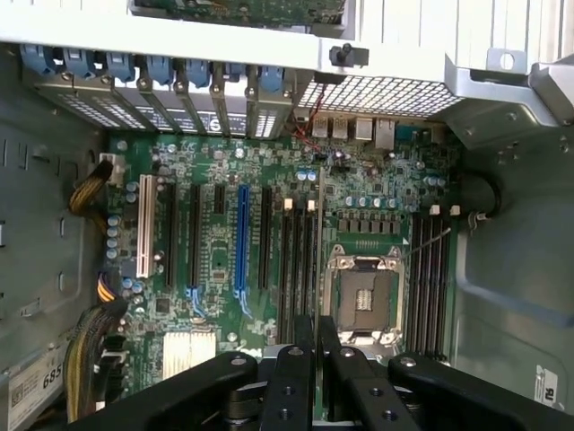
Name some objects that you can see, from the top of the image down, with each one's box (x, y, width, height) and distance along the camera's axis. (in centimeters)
- blue plastic clip: [20, 45, 37, 30], 17.8 cm
- blue plastic clip: [64, 48, 32, 32], 18.1 cm
- blue plastic clip: [106, 53, 29, 30], 18.4 cm
- blue plastic clip: [147, 56, 27, 29], 18.6 cm
- blue plastic clip: [186, 59, 25, 29], 18.8 cm
- blue plastic clip: [225, 63, 21, 20], 19.4 cm
- blue plastic clip: [260, 66, 24, 27], 19.1 cm
- green motherboard: [107, 126, 352, 268], 31.3 cm
- white expansion slot: [136, 175, 21, 102], 29.1 cm
- black RAM slot: [166, 184, 13, 103], 30.0 cm
- black RAM slot: [188, 185, 14, 101], 30.4 cm
- blue expansion slot: [233, 185, 18, 132], 30.9 cm
- black RAM slot: [213, 185, 12, 30], 30.4 cm
- black RAM slot: [258, 187, 15, 103], 31.1 cm
- black RAM slot: [288, 208, 15, 134], 32.1 cm
- black RAM slot: [277, 211, 14, 133], 32.0 cm
- black RAM slot: [300, 213, 15, 101], 32.1 cm
- black RAM slot: [406, 215, 16, 137], 33.8 cm
- black cable bundle: [64, 298, 63, 125], 22.4 cm

